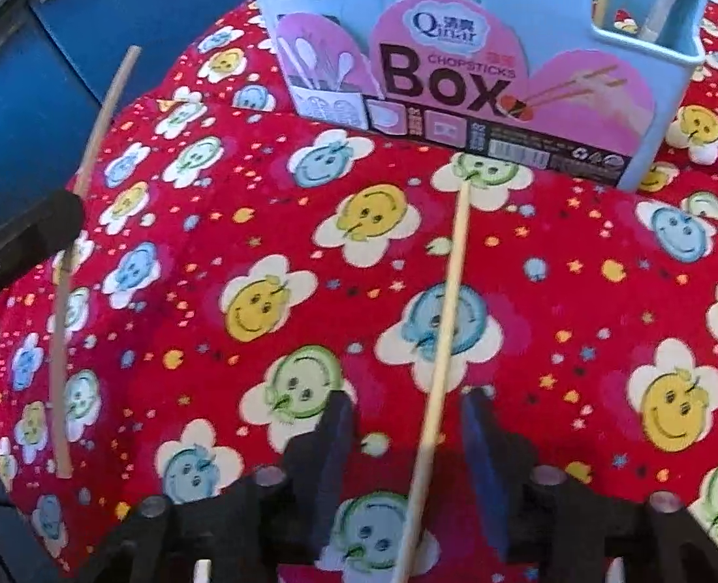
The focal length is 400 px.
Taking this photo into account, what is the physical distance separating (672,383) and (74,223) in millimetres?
212

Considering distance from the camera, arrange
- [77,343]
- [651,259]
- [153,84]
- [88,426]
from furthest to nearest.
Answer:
[153,84], [77,343], [88,426], [651,259]

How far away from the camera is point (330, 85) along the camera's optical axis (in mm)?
171

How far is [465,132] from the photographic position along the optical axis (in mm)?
160

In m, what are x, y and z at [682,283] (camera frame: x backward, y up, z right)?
(-0.115, 0.004, 0.121)

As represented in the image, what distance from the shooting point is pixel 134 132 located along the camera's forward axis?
0.831 ft

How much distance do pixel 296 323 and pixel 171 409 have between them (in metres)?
0.066

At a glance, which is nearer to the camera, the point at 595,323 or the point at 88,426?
the point at 595,323

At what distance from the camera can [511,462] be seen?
3.05 inches

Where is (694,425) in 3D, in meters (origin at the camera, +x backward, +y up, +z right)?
(-0.093, -0.045, 0.111)

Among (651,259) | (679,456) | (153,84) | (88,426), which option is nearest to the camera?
(679,456)

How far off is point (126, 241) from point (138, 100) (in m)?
0.161

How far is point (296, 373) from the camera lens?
0.463ft

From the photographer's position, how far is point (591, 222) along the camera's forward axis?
13.6 cm

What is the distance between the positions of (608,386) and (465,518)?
6.3 cm

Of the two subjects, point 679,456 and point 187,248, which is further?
point 187,248

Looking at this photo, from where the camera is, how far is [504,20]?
0.104 m

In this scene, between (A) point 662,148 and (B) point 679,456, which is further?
(A) point 662,148

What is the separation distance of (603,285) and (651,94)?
0.243 ft

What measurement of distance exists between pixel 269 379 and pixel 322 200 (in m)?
0.080

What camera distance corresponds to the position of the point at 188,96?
0.268m

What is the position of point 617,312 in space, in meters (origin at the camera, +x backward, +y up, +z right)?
(-0.119, -0.007, 0.090)

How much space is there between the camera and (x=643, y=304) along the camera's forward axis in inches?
4.60
